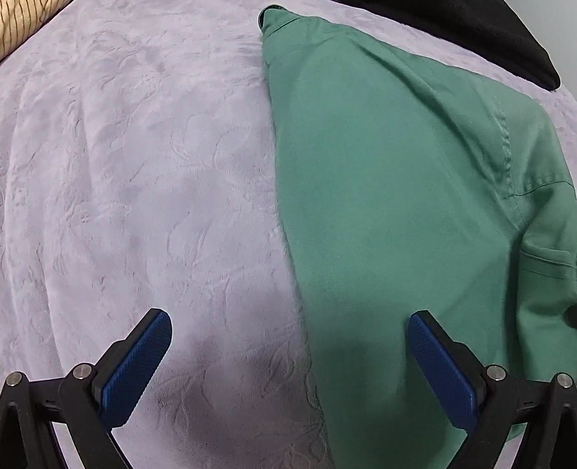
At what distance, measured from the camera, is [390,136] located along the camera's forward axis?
0.15m

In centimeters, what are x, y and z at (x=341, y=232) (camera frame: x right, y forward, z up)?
(2.7, 14.3, 0.1)

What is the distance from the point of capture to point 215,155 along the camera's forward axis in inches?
7.07

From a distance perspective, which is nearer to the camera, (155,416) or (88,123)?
(155,416)

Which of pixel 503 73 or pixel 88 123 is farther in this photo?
pixel 503 73

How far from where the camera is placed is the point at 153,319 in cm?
9.8

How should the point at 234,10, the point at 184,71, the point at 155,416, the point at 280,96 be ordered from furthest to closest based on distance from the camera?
1. the point at 234,10
2. the point at 184,71
3. the point at 280,96
4. the point at 155,416

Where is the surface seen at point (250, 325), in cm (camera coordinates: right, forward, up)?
(-2.1, 15.1, -5.1)

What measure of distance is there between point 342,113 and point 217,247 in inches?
4.32

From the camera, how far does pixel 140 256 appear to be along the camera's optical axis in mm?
160

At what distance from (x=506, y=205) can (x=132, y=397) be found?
0.749 ft

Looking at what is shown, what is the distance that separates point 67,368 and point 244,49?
29.9cm

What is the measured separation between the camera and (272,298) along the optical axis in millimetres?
156

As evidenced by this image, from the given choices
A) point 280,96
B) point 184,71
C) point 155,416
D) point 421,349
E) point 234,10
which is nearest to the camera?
point 421,349

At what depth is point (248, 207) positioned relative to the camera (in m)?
0.17

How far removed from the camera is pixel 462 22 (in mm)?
243

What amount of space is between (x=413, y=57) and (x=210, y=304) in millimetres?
214

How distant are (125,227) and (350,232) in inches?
5.52

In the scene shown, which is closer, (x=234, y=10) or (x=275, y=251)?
(x=275, y=251)

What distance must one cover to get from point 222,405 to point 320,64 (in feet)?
0.72

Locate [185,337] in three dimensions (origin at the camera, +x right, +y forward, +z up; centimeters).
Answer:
(-5.9, 14.6, -5.9)

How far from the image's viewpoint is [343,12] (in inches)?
10.21

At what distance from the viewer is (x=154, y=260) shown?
16.0cm
